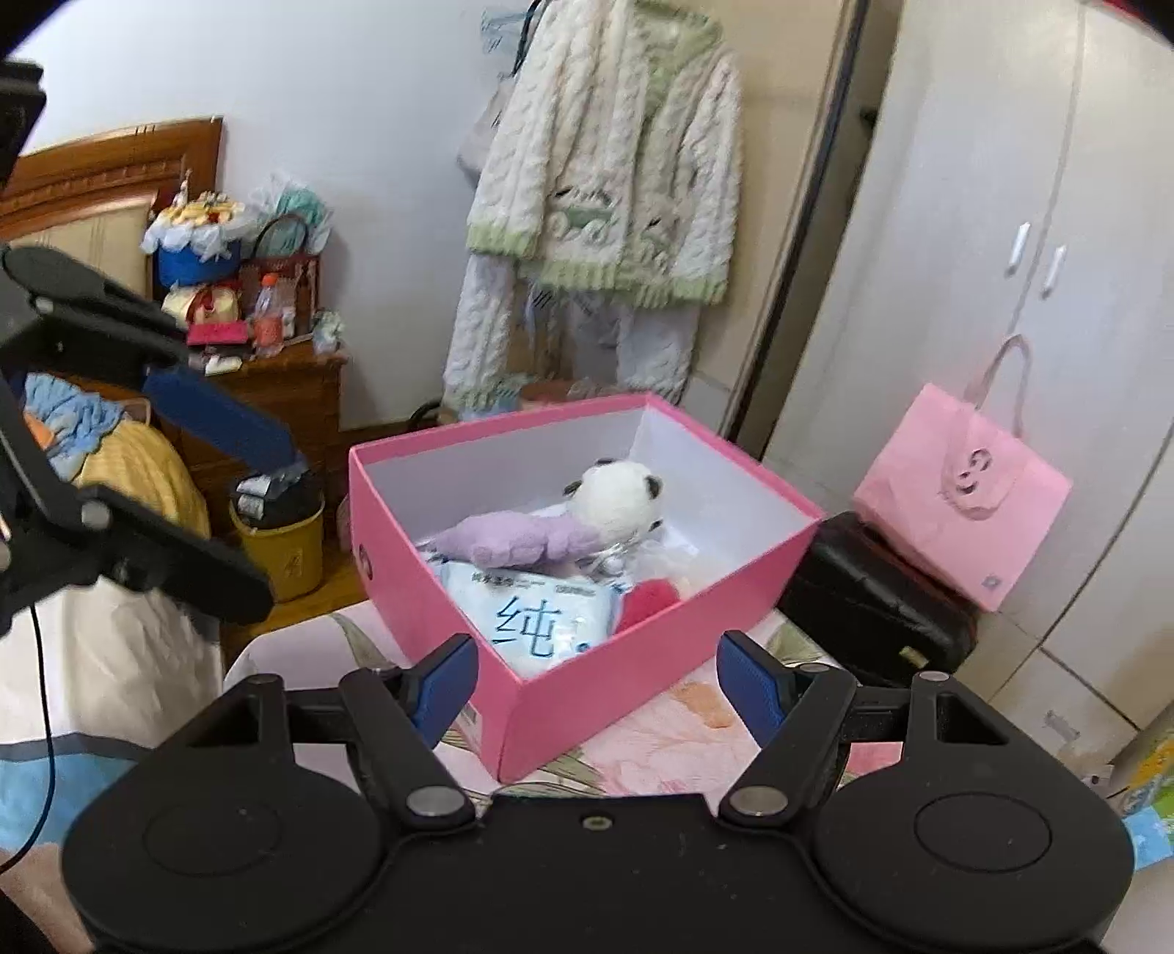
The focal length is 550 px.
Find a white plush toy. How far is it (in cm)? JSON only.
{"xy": [617, 494], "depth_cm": 43.2}
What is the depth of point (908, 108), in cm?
63.5
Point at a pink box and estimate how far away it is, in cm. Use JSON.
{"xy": [413, 485], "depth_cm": 36.9}
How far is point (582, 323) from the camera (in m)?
1.455
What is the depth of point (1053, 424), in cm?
66.3
